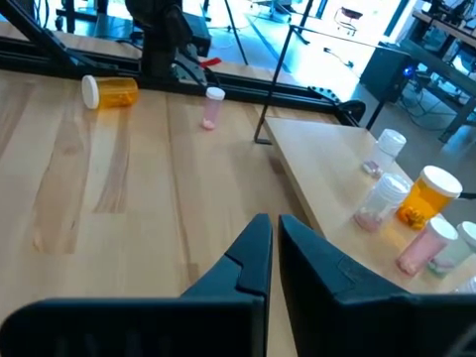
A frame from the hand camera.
Q: Determine the vector, in centimeters, from the camera's origin to the bottle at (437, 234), with components along x forward, y right, z down.
A: [28.8, 17.0, 5.0]
